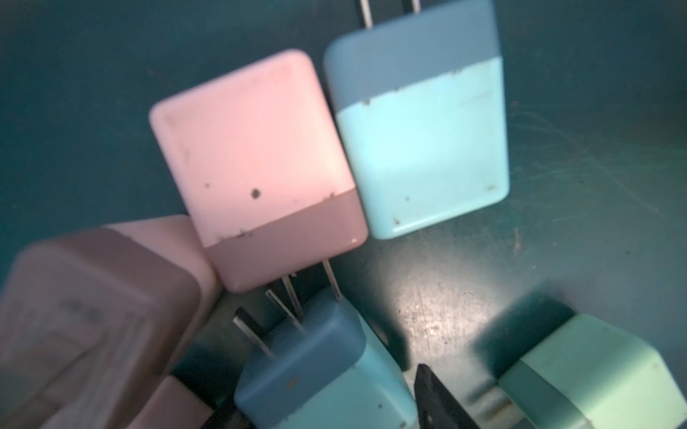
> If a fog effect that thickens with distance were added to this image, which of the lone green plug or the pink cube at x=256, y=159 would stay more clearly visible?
the pink cube
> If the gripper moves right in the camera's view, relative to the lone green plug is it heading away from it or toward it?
toward it
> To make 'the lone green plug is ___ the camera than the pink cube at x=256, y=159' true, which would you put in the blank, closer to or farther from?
farther from
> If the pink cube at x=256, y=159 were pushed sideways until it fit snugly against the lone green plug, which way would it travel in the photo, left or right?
right
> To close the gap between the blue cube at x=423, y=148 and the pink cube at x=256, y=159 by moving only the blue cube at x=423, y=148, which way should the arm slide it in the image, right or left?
left
